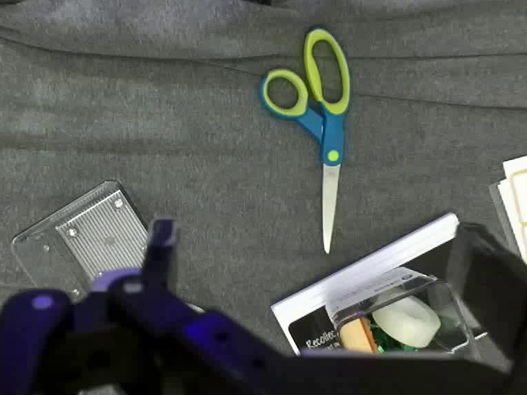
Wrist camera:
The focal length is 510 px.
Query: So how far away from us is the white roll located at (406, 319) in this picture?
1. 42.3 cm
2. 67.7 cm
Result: 1
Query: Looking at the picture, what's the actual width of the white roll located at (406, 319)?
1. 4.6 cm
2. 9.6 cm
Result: 1
